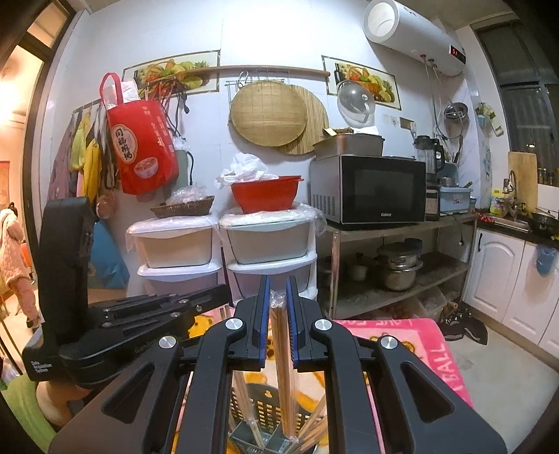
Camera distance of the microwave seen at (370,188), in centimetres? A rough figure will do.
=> I'd estimate 75 cm.
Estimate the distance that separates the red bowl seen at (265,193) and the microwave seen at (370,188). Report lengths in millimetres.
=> My estimate is 394 mm.
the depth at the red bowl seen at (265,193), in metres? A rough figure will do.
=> Approximately 0.74 m.
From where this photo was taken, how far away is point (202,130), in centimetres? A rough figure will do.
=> Its depth is about 93 cm.
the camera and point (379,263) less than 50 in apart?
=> Yes
